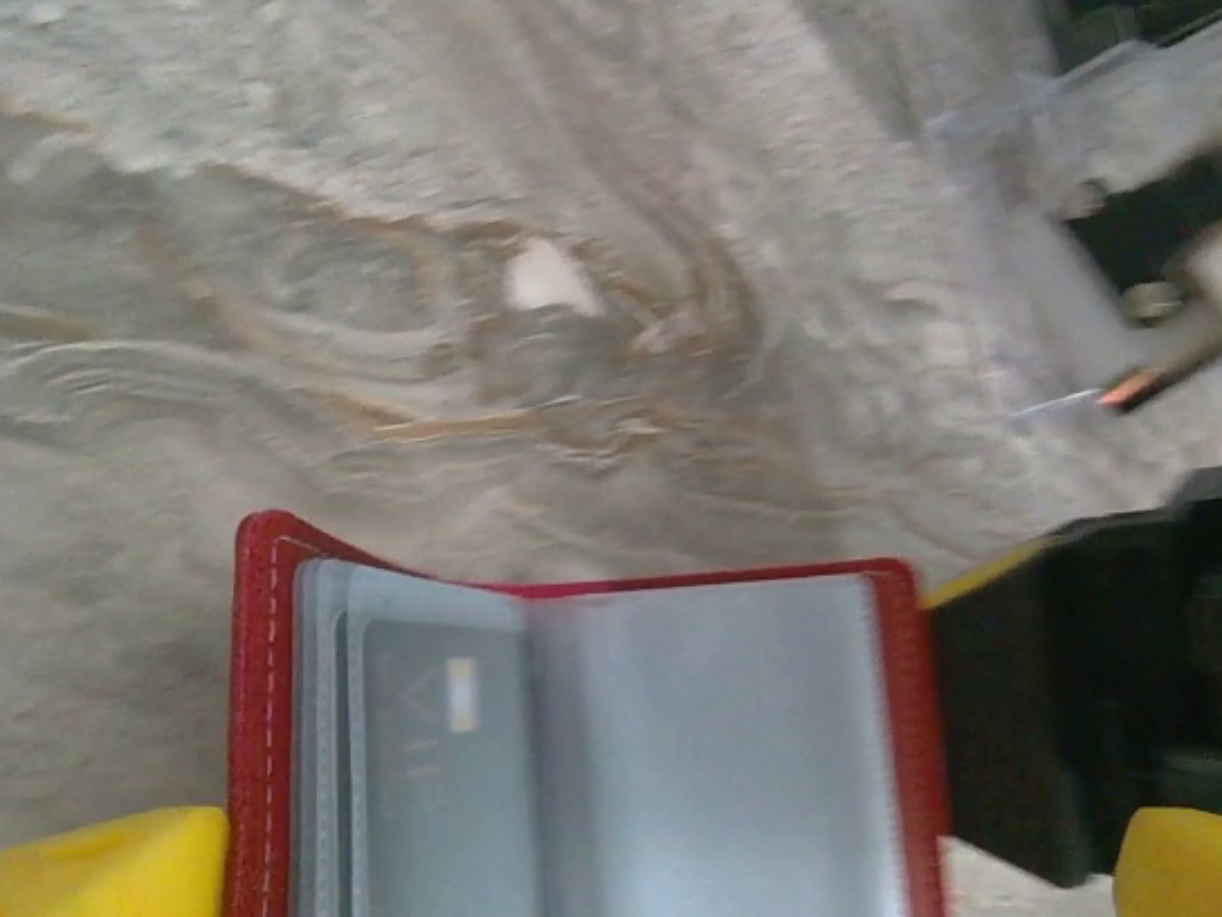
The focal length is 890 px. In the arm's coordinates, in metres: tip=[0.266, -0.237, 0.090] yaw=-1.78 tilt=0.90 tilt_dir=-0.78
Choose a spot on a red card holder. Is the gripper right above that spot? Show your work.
Red card holder: pixel (589, 841)
Where the gripper would land: (475, 832)
Gap right in the image ≈ 0.026 m
Gap up in the image ≈ -0.004 m
Image right, in the arm's axes = (cos(yaw), sin(yaw)) = (cos(-1.78), sin(-1.78)) = (-0.208, -0.978)
Image up, in the arm's axes = (-sin(yaw), cos(yaw)) = (0.978, -0.208)
Move = gap right × image right + gap up × image up = 0.026 × (-0.208, -0.978) + (-0.004) × (0.978, -0.208) = (-0.009, -0.025) m
New position = tip + move = (0.266, -0.237) + (-0.009, -0.025) = (0.257, -0.262) m
Length of the move = √((-0.009)² + (-0.025)²) = 0.027 m
Lined up (within 0.02 m)? 0.027 ≥ 0.02, so no
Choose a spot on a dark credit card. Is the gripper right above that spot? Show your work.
Dark credit card: pixel (418, 866)
Where the gripper would land: (475, 832)
Gap right in the image ≈ -0.010 m
Gap up in the image ≈ -0.004 m
Image right, in the arm's axes = (cos(yaw), sin(yaw)) = (cos(-1.78), sin(-1.78)) = (-0.208, -0.978)
Image up, in the arm's axes = (-sin(yaw), cos(yaw)) = (0.978, -0.208)
Move = gap right × image right + gap up × image up = -0.010 × (-0.208, -0.978) + (-0.004) × (0.978, -0.208) = (-0.002, 0.011) m
New position = tip + move = (0.266, -0.237) + (-0.002, 0.011) = (0.264, -0.226) m
Length of the move = √((-0.002)² + 0.011²) = 0.011 m
Lined up (within 0.02 m)? 0.011 < 0.02, so yes
